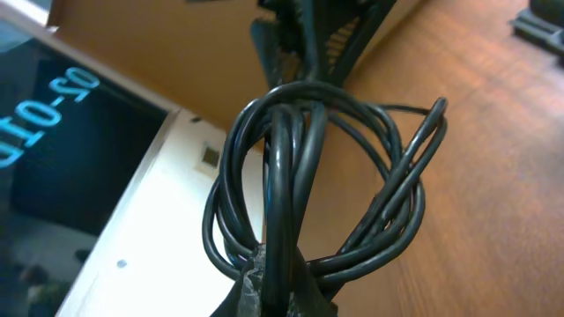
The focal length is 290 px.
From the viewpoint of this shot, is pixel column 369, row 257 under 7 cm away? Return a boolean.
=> false
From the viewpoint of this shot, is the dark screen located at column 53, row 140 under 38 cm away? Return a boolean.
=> false
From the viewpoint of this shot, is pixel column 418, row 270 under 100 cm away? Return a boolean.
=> true
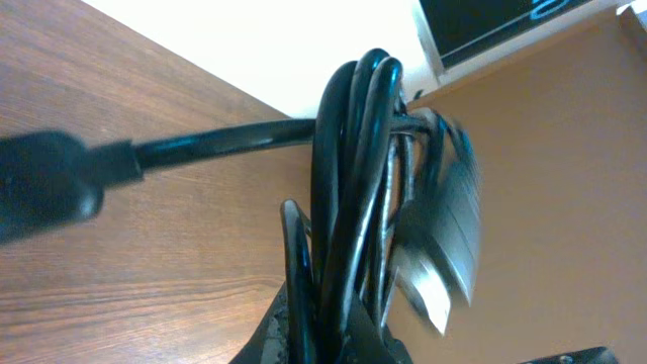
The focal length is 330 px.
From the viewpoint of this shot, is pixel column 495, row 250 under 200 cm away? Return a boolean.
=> true
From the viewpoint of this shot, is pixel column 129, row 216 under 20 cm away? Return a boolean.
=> false
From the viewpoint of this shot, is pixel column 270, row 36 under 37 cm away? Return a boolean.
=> false
